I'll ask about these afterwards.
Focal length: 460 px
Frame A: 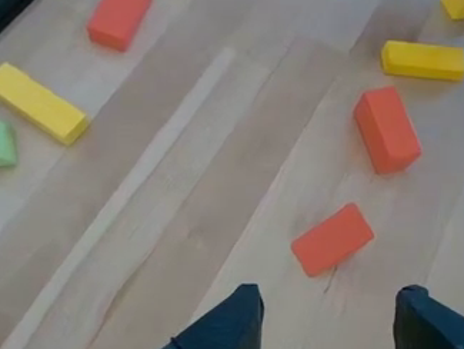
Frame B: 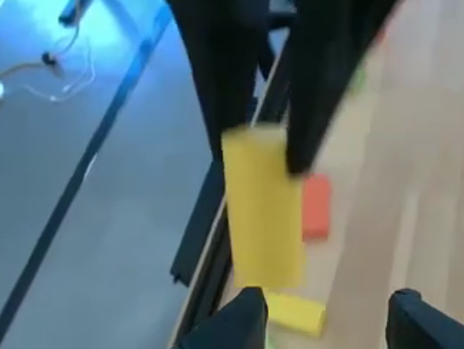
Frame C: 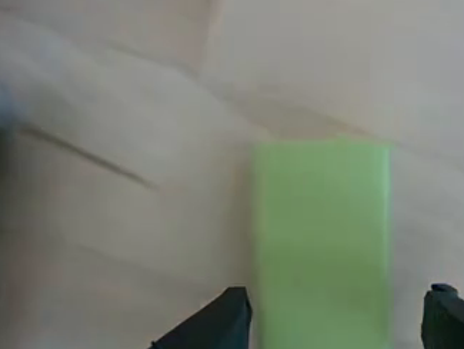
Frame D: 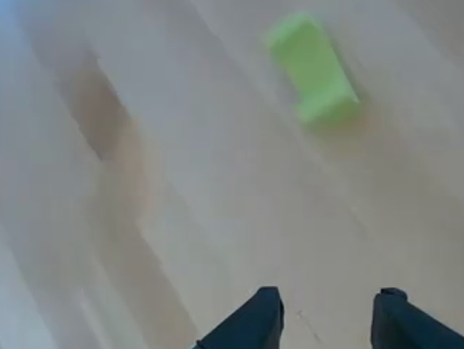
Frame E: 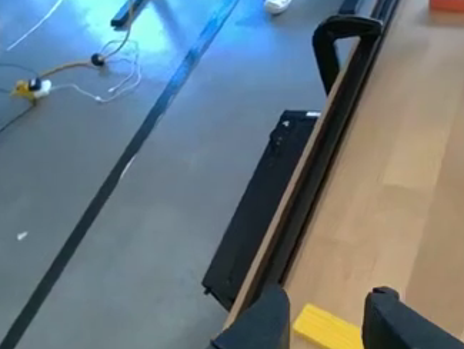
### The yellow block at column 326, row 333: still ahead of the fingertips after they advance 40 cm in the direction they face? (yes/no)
No

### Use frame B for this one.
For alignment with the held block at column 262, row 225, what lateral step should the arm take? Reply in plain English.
Something like 1.9 cm to the left.

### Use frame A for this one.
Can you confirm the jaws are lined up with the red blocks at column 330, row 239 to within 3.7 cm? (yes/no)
No

